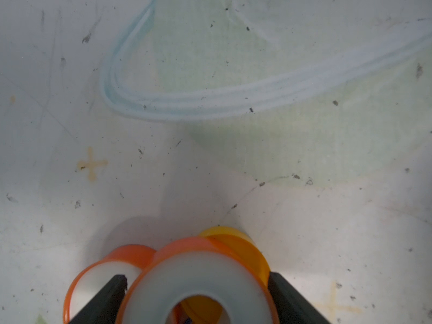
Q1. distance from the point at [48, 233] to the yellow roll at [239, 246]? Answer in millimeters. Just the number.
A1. 143

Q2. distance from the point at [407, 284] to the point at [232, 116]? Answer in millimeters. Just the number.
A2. 143

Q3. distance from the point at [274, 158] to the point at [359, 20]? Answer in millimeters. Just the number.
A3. 91

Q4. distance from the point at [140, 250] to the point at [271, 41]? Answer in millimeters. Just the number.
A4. 154

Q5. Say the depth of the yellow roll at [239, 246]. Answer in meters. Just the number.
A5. 0.104

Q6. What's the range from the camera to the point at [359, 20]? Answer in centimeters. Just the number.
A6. 12.6

